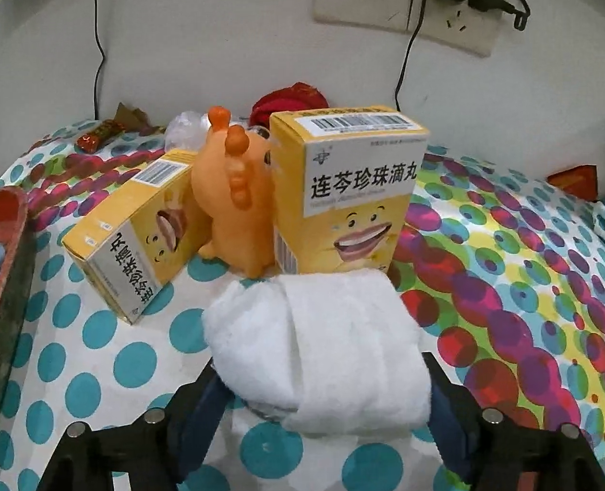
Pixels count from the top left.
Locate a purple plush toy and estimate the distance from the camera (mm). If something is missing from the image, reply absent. absent
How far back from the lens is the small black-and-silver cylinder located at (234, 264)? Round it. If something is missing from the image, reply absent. absent
How far does the point at (253, 445) lie from the point of view of this shot? Roughly is fine. 96 millimeters
Is an orange toy in the frame? yes
i need the depth for the point at (385, 440)
Roughly is fine. 97 millimeters
